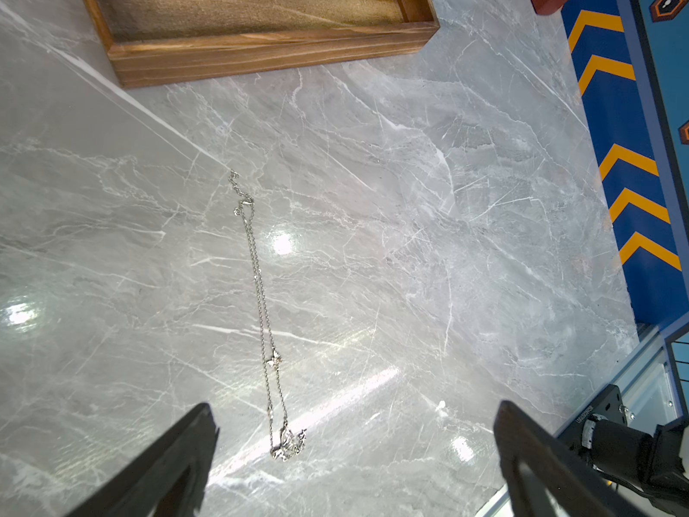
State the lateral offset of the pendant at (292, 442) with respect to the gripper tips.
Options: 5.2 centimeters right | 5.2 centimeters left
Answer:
5.2 centimeters left
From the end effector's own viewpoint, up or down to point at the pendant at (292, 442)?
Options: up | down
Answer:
down
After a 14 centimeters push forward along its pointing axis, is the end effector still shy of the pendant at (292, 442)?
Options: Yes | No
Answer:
No
